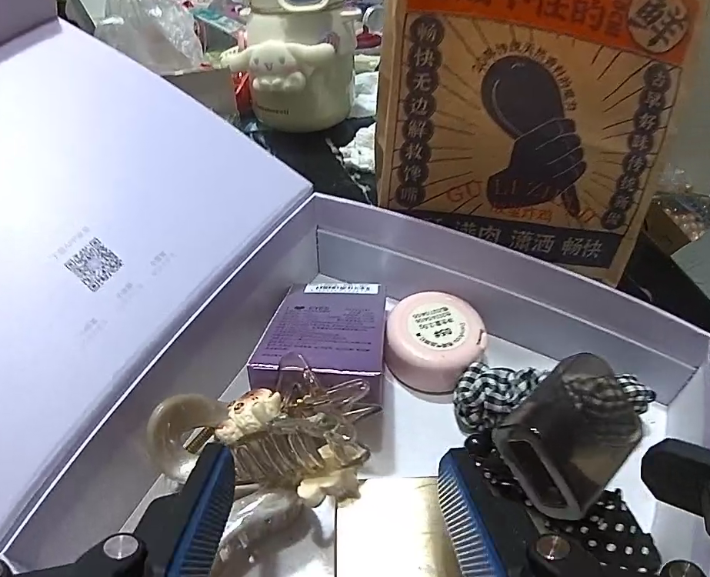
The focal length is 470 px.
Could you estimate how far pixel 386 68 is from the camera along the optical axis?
19.1cm

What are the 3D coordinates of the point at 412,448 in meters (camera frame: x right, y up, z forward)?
(0.026, -0.070, 0.199)

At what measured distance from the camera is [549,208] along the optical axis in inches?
9.07

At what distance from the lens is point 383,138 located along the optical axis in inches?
8.35

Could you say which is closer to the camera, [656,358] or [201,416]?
[201,416]

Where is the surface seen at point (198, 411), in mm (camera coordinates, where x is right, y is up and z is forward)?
(-56, -44, 159)

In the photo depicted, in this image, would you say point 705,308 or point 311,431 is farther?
point 705,308

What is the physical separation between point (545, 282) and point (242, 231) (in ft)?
0.47

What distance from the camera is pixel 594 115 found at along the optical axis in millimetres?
195

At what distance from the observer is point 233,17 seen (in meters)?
0.57

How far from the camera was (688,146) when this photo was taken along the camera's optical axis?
1294mm

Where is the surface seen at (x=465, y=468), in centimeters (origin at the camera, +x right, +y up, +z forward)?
(2.6, -4.1, 10.2)

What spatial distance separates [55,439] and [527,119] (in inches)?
9.31

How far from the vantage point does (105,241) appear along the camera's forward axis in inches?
6.95

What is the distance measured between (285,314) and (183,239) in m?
0.06

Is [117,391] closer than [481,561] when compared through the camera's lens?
No

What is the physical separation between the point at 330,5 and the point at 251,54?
7.5cm

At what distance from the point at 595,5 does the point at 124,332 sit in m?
0.24

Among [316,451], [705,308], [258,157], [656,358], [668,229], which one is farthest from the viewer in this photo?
[668,229]

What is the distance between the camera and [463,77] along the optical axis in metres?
0.19

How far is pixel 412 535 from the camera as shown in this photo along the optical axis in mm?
136

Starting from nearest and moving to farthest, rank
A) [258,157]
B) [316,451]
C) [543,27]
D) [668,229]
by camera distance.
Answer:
[316,451] < [543,27] < [258,157] < [668,229]

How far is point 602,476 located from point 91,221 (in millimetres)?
223
